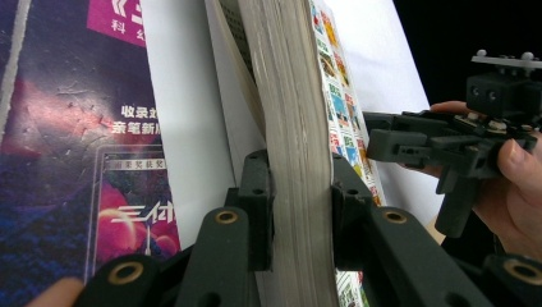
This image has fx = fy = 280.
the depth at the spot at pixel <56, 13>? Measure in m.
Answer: 0.093m
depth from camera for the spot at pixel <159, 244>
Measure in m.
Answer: 0.099m
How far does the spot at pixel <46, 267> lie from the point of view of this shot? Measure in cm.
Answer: 7.6cm
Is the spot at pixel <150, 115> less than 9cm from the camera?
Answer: no
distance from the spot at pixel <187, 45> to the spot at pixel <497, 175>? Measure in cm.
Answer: 23.1cm
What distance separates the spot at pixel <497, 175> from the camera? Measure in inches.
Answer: 8.0in
